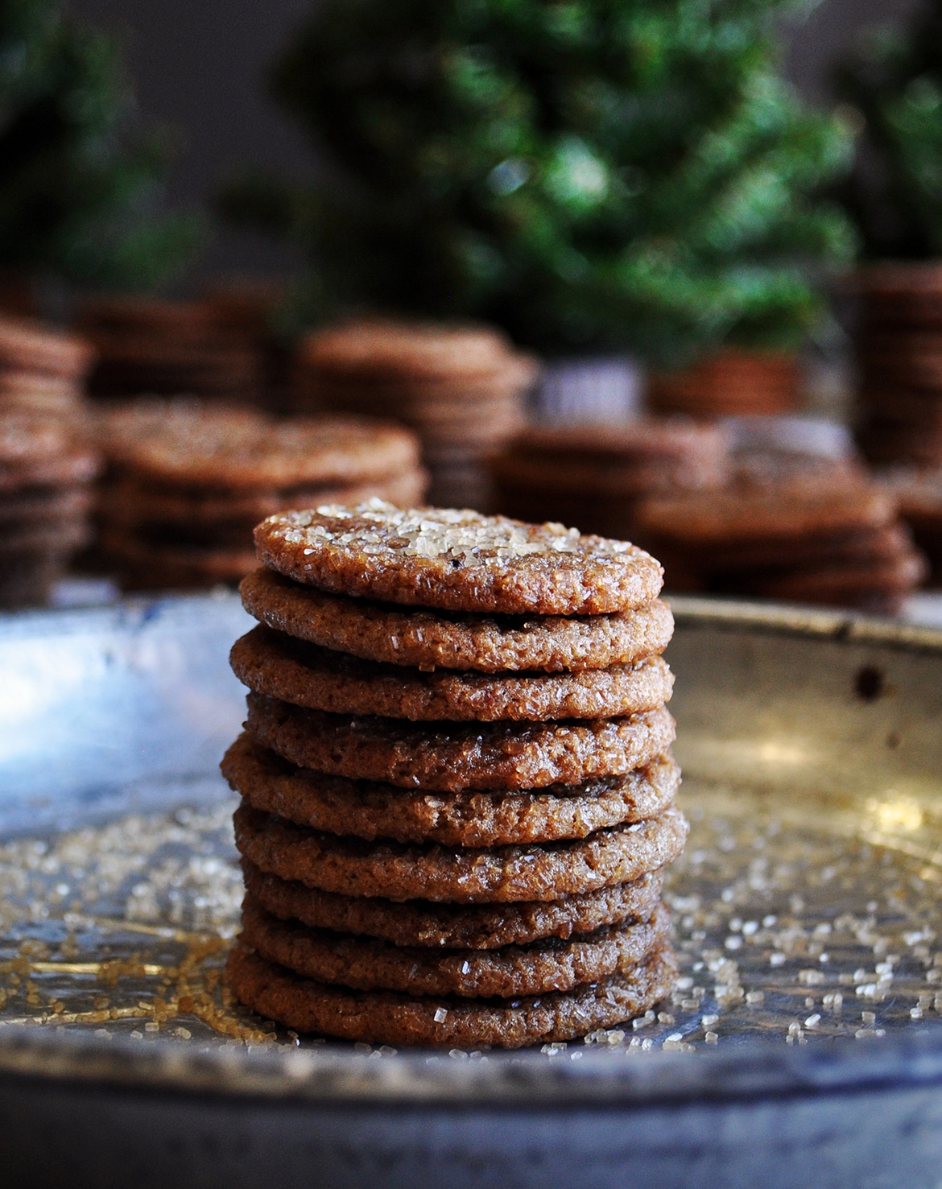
1. Say the depth of the brown ginger snap cookie at (x=459, y=864).
32.9 cm
2. How long is the brown ginger snap cookie at (x=459, y=864) in actual size?
6.3 cm
3. What does the top cookie at (x=458, y=560) measure lengthwise?
6.0 cm
